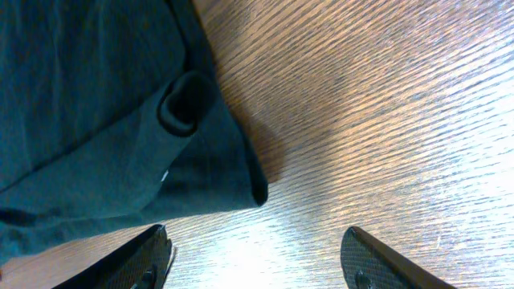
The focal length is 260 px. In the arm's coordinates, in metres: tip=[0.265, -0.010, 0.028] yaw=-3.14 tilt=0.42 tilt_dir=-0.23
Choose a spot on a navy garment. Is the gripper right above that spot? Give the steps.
Navy garment: pixel (115, 148)
Going straight down, the gripper lands at: (286, 190)
Error right in the image ~ -0.105 m
Error up in the image ~ 0.010 m
Image right, in the arm's axes = (cos(yaw), sin(yaw)) = (cos(-3.14), sin(-3.14)) = (-1.000, -0.002)
Image up, in the arm's axes = (-sin(yaw), cos(yaw)) = (0.002, -1.000)
Move = error right * image right + error up * image up = -0.105 * (-1.000, -0.002) + 0.010 * (0.002, -1.000) = (0.105, -0.010) m
Goal = tip + move = (0.265, -0.010) + (0.105, -0.010) = (0.370, -0.020) m
Length of the move = sqrt(0.105**2 + (-0.010)**2) = 0.105 m
Lined up (within 0.02 m)? 0.105 >= 0.02, so no
